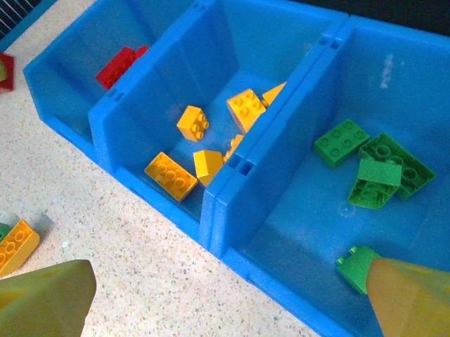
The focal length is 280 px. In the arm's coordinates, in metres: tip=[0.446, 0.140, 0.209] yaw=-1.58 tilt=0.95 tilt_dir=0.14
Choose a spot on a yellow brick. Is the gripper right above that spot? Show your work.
Yellow brick: pixel (208, 161)
Going straight down, the gripper lands at: (267, 295)
Gap right in the image ≈ -0.057 m
Gap up in the image ≈ 0.138 m
Image right, in the arm's axes = (cos(yaw), sin(yaw)) = (cos(-1.58), sin(-1.58)) = (-0.009, -1.000)
Image up, in the arm's axes = (-sin(yaw), cos(yaw)) = (1.000, -0.009)
Move = gap right * image right + gap up * image up = -0.057 * (-0.009, -1.000) + 0.138 * (1.000, -0.009) = (0.139, 0.056) m
Target = tip + move = (0.446, 0.140) + (0.139, 0.056) = (0.585, 0.196) m
Distance to move = sqrt(0.139^2 + 0.056^2) = 0.150 m
Lined up (within 0.02 m)? 0.150 >= 0.02, so no
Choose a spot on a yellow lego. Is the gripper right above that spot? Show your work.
Yellow lego: pixel (166, 172)
Going straight down, the gripper lands at: (267, 295)
Gap right in the image ≈ -0.110 m
Gap up in the image ≈ 0.135 m
Image right, in the arm's axes = (cos(yaw), sin(yaw)) = (cos(-1.58), sin(-1.58)) = (-0.009, -1.000)
Image up, in the arm's axes = (-sin(yaw), cos(yaw)) = (1.000, -0.009)
Move = gap right * image right + gap up * image up = -0.110 * (-0.009, -1.000) + 0.135 * (1.000, -0.009) = (0.136, 0.109) m
Target = tip + move = (0.446, 0.140) + (0.136, 0.109) = (0.582, 0.249) m
Distance to move = sqrt(0.136^2 + 0.109^2) = 0.174 m
Lined up (within 0.02 m)? 0.174 >= 0.02, so no
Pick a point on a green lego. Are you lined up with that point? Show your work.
Green lego: pixel (341, 142)
Going straight down, the gripper lands at: (267, 295)
Gap right in the image ≈ 0.086 m
Gap up in the image ≈ 0.148 m
Image right, in the arm's axes = (cos(yaw), sin(yaw)) = (cos(-1.58), sin(-1.58)) = (-0.009, -1.000)
Image up, in the arm's axes = (-sin(yaw), cos(yaw)) = (1.000, -0.009)
Move = gap right * image right + gap up * image up = 0.086 * (-0.009, -1.000) + 0.148 * (1.000, -0.009) = (0.147, -0.087) m
Target = tip + move = (0.446, 0.140) + (0.147, -0.087) = (0.593, 0.053) m
Distance to move = sqrt(0.147^2 + (-0.087)^2) = 0.171 m
Lined up (within 0.02 m)? 0.171 >= 0.02, so no
